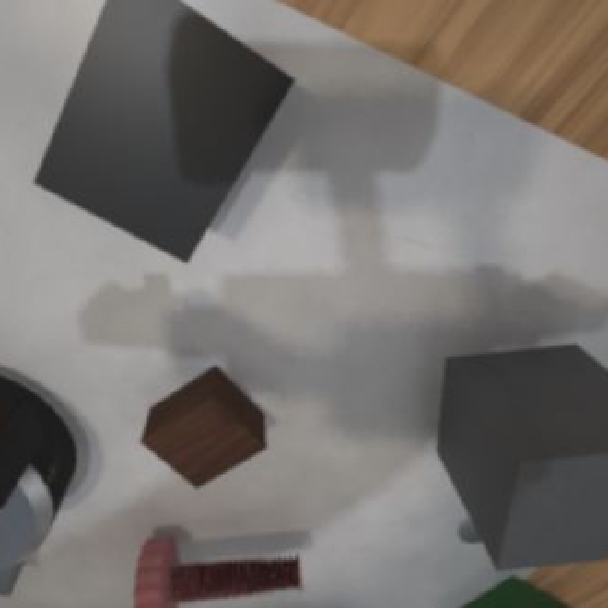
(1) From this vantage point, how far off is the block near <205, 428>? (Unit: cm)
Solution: 16.2 centimeters
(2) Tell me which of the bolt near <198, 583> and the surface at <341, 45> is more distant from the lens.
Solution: the bolt near <198, 583>
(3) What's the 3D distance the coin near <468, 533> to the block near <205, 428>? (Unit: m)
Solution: 0.157 meters
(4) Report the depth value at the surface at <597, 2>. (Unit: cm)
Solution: 12.9 centimeters
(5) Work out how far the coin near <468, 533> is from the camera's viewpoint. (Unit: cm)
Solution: 23.6 centimeters
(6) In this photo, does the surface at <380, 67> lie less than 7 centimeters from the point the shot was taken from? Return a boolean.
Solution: false
